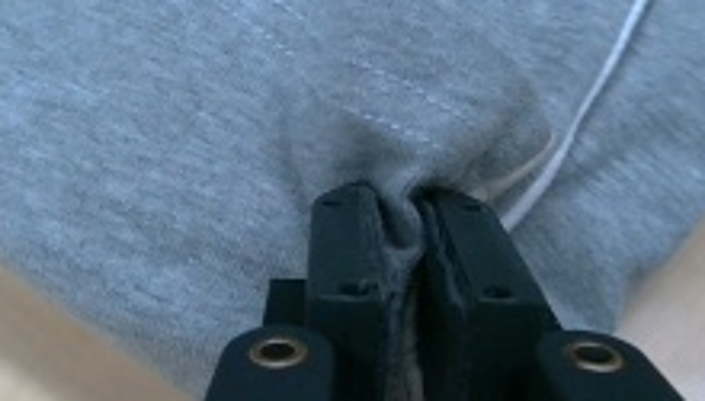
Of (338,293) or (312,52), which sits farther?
(312,52)

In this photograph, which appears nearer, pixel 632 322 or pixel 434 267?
pixel 434 267

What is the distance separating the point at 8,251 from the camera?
0.100 metres

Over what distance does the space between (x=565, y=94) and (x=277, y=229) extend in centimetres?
5.0

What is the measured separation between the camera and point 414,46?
0.112m

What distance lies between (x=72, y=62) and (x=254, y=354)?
0.072m

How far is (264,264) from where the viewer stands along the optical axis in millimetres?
99

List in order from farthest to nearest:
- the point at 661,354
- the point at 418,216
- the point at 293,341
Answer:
the point at 661,354 → the point at 418,216 → the point at 293,341

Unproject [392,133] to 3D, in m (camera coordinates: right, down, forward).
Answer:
(0.006, -0.010, 0.101)

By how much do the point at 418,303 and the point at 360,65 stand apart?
3.8 centimetres

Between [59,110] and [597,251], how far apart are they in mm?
87

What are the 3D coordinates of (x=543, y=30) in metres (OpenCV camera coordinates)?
(0.032, -0.028, 0.118)

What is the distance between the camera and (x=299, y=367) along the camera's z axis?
2.66 inches

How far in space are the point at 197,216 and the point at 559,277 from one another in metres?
0.055

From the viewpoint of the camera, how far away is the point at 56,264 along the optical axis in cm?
9.9

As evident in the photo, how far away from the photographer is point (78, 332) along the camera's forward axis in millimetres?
132

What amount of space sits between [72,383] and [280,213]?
0.058 metres

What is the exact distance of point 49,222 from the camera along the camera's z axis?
100 millimetres

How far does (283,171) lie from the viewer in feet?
0.346

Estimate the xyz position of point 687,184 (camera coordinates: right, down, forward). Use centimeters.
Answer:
(5.2, -0.2, 10.9)

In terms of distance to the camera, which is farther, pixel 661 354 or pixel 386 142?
pixel 661 354

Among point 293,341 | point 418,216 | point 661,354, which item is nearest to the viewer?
point 293,341

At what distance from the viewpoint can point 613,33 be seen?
0.118 metres
